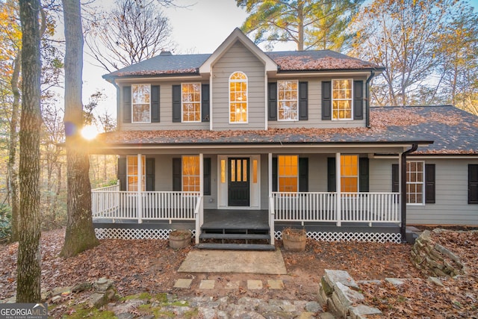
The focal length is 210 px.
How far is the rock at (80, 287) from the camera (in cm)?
383.0
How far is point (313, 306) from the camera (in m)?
3.480
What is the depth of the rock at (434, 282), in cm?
348.8
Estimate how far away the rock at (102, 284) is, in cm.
361.5
